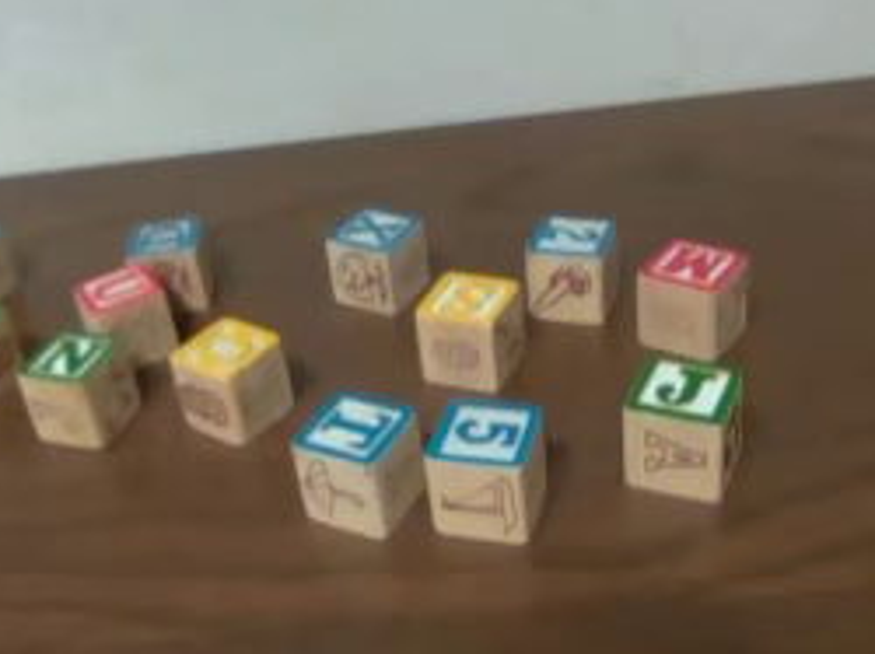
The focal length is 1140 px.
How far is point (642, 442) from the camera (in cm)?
34.4
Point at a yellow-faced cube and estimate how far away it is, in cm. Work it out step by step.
Location: (467, 313)
Edges: (418, 332), (523, 332)
Span in pixels = 523 - 418 = 105 px
Physical span ≈ 3.7 cm
Depth = focal length × physical span / span in pixels = 1140 × 3.7 / 105 = 40.2 cm
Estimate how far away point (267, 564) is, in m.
0.347
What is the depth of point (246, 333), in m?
0.403
